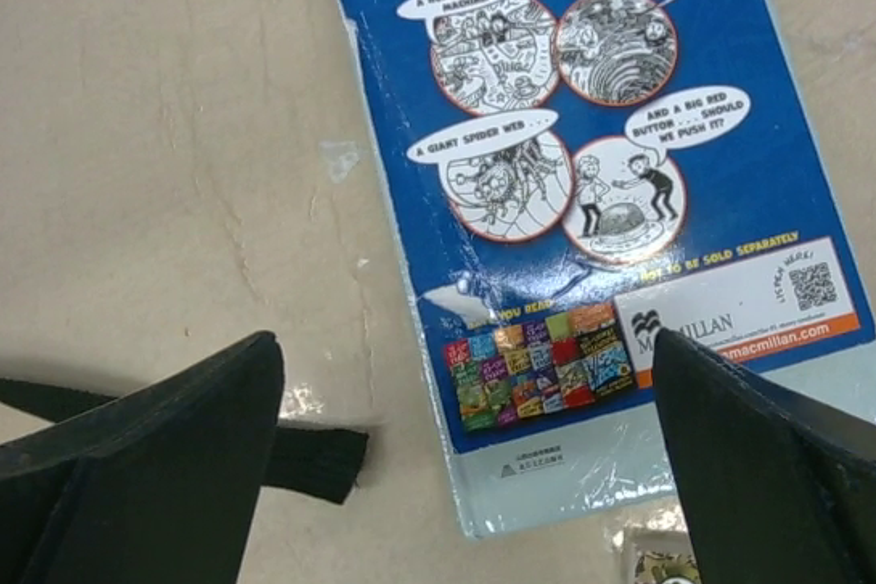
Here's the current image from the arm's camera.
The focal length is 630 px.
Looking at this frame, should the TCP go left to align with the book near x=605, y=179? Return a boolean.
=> False
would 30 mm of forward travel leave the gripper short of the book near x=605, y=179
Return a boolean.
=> True
